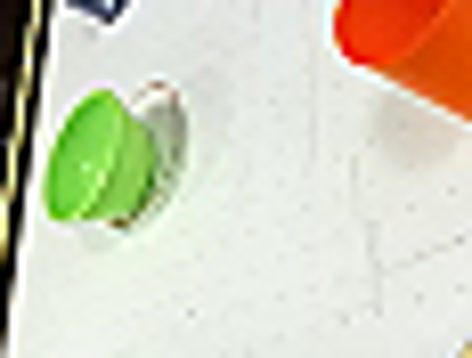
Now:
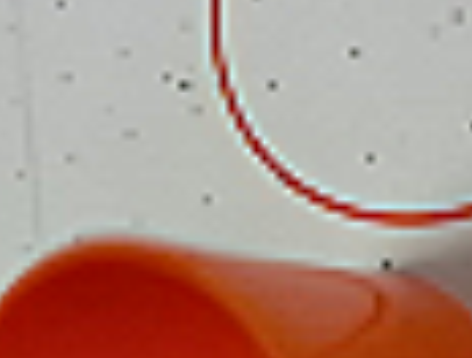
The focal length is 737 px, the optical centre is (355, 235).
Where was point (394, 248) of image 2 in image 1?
out of view
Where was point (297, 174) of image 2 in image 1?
hidden
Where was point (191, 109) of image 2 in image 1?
hidden
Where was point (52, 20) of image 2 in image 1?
out of view
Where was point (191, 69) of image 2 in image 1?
out of view
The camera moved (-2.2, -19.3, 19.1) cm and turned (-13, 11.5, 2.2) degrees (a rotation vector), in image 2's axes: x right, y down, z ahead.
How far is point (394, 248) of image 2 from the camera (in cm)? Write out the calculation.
Same point in image 1: out of view, so can't triangulate
Depth ≈ 16.7 cm
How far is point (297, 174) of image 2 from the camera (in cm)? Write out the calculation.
Same point in image 1: hidden, so can't triangulate
Depth ≈ 18.4 cm
